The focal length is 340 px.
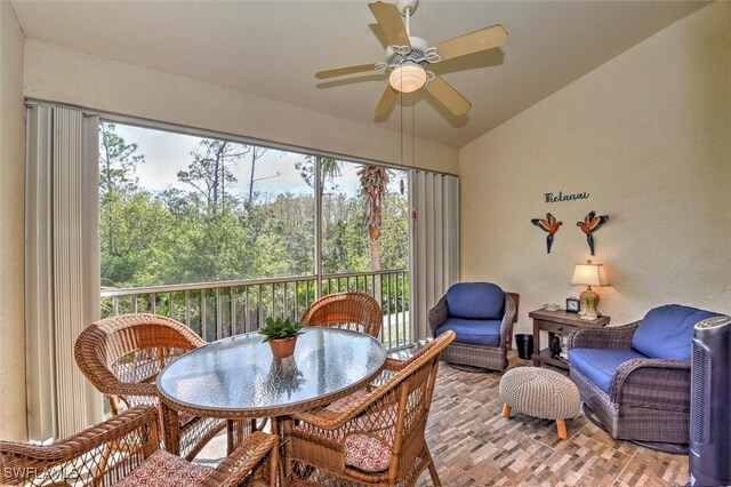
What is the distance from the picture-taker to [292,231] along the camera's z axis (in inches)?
140

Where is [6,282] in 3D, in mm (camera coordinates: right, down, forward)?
(-2046, 224, 1929)

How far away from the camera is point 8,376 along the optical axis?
1966mm

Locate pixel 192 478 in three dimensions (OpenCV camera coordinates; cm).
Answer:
(-66, 89, 129)

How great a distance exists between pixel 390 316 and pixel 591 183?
2701 mm

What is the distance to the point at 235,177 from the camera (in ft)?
10.5

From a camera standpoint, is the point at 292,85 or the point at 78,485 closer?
the point at 78,485

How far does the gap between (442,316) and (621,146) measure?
2.51 metres

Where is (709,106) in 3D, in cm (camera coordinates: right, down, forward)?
(291, -115, 286)

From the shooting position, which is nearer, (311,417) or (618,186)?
(311,417)

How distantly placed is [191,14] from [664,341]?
157 inches

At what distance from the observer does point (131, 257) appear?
268 centimetres

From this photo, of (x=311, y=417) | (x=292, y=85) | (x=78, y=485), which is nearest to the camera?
(x=311, y=417)

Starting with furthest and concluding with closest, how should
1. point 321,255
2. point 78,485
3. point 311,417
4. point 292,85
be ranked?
point 321,255, point 292,85, point 78,485, point 311,417

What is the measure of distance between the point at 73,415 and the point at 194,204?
1.73 m

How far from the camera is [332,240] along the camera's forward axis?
3.82 meters

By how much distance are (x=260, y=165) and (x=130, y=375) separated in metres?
2.07

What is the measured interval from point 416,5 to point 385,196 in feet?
8.02

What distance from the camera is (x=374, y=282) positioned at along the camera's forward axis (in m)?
4.24

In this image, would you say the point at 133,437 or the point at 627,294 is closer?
the point at 133,437

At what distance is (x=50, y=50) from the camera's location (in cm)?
224

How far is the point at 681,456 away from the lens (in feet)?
6.98

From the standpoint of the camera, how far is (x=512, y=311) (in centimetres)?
352
